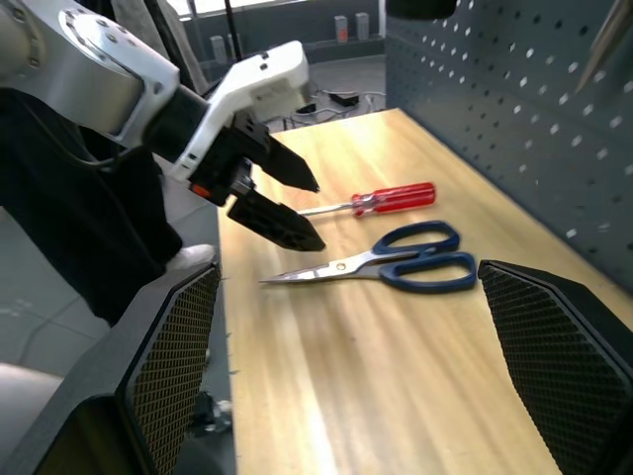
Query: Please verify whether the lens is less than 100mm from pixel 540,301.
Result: yes
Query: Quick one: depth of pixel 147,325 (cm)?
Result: Roughly 6.9cm.
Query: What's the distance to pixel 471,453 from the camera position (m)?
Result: About 0.215m.
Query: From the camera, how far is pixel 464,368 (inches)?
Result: Around 10.0in.
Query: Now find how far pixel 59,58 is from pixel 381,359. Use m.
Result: Just about 0.261m.
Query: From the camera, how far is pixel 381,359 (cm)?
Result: Maybe 26.5cm.
